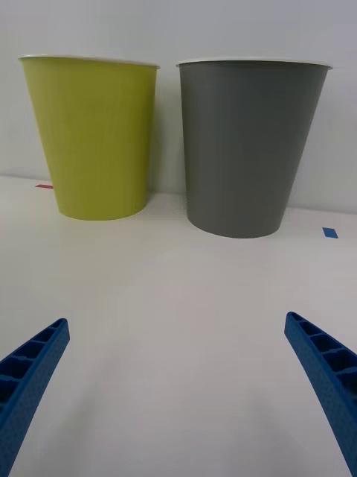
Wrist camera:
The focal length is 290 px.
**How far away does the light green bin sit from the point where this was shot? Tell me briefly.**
0.410 m, roughly.

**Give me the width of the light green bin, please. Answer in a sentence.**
It's about 0.170 m across.

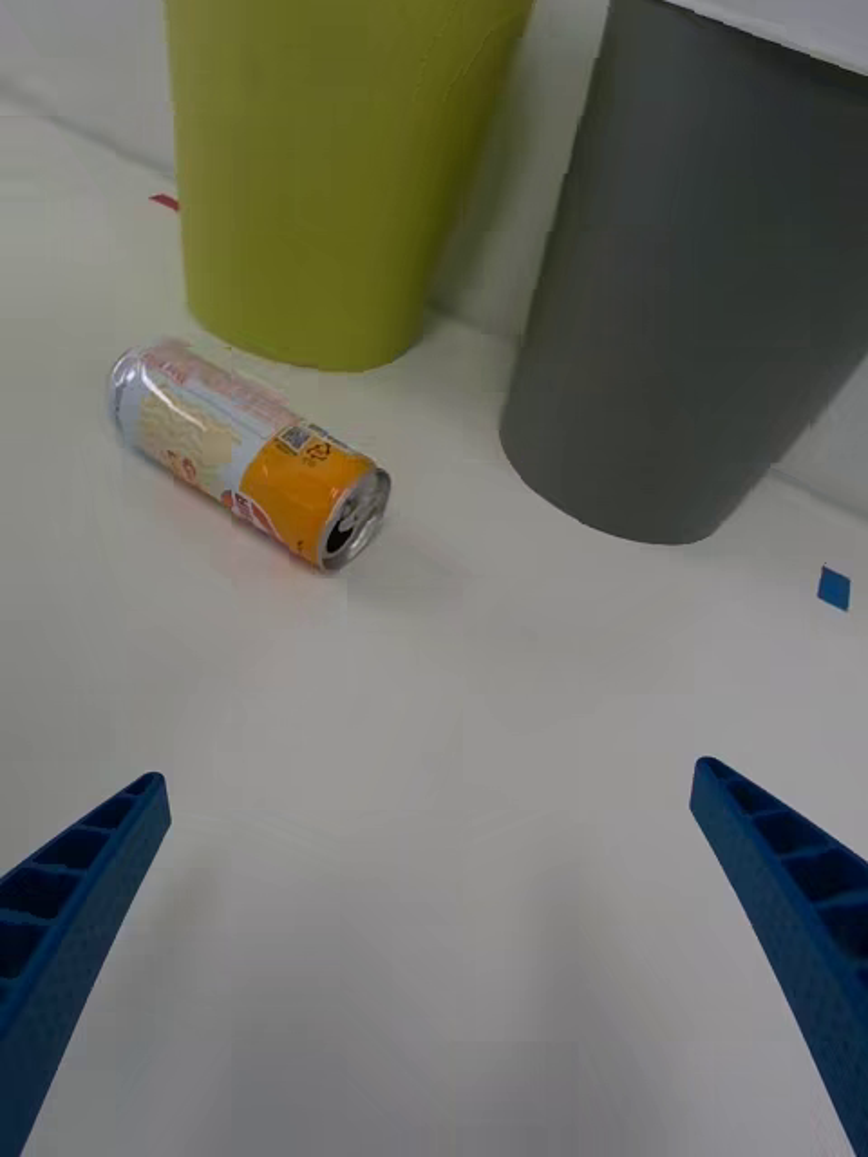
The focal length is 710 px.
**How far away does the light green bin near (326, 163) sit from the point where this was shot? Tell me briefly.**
0.356 m, roughly.

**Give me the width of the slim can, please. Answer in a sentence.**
It's about 0.054 m across.

